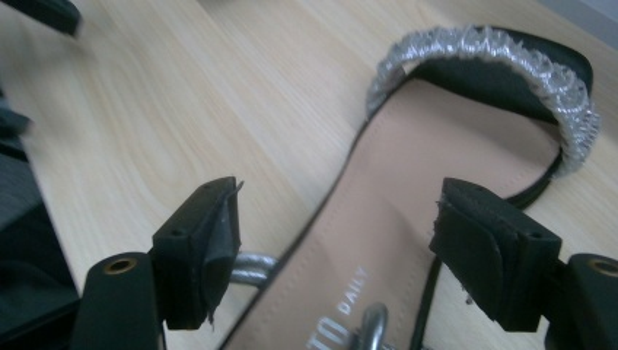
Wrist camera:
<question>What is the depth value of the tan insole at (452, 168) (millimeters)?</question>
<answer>158 mm</answer>
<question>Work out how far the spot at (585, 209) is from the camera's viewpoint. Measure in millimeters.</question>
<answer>149 mm</answer>
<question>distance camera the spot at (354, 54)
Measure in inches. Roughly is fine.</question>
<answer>8 in</answer>
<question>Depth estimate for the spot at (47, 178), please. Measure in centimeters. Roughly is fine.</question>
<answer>18 cm</answer>
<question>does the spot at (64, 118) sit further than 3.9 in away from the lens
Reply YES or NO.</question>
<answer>YES</answer>
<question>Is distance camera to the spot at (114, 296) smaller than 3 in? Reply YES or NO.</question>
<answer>YES</answer>
